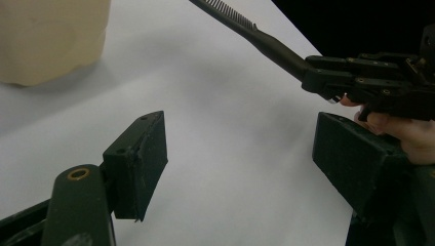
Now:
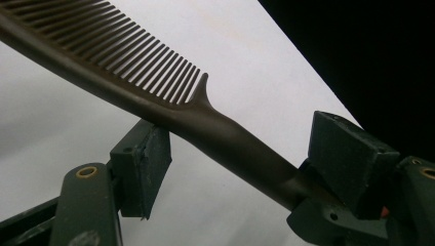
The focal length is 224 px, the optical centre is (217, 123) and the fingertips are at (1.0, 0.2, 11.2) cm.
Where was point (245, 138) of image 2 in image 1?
[278, 44]
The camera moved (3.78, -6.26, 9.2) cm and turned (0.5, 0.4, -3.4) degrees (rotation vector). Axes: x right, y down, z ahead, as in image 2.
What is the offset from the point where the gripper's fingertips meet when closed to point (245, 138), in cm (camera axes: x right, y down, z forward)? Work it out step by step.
In image 1: (278, 44)
Lens distortion: small
With the camera's turn undone = (278, 44) rotated by (-0.5, -0.4, 3.4) degrees = (281, 50)
Parallax in y = 50 − 138 = -88 px
Pixels from centre = 50 − 123 = -73 px
Depth = (focal length × move down − pixels from centre × move ahead) / parallax = (224 × (-6.26) − (-73) × 9.2) / (-88) = (-1402.24 − (-671.6)) / (-88) = -730.64 / (-88) = 8.3 cm
Right of the camera = (x − centre x) × depth / focal length = (245 − 217) × 8.3 / 224 = 1.0 cm
Down from the camera = (y − centre y) × depth / focal length = (138 − 123) × 8.3 / 224 = 0.6 cm
From the fingertips = (right, down, depth) − fingertips = (1.0, 0.6, 8.3) − (1.0, 0.2, 11.2) = (0.0, 0.4, -2.9) cm
Between the fingers? maybe
